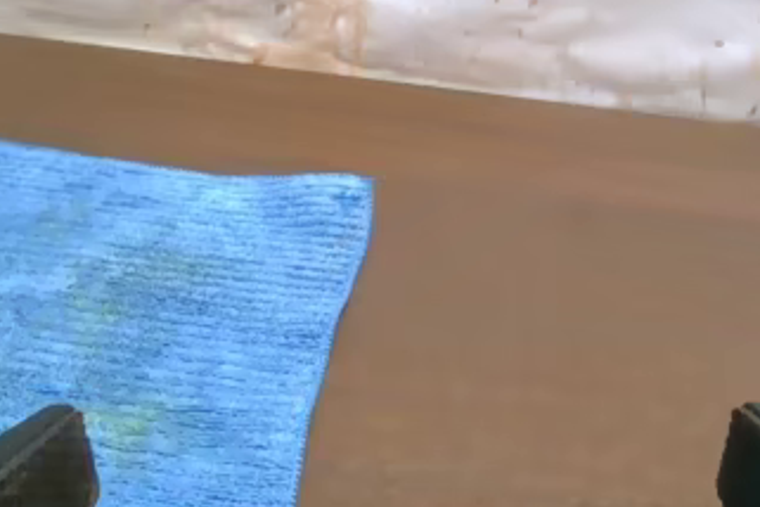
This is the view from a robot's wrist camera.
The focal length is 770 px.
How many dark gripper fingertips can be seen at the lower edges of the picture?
Two dark fingertips are visible, one on each side.
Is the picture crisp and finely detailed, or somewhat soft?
It is somewhat soft, with fine details looking blurred.
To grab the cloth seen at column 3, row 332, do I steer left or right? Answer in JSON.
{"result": "left"}
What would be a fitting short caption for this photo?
Stained blue cloth on brown surface
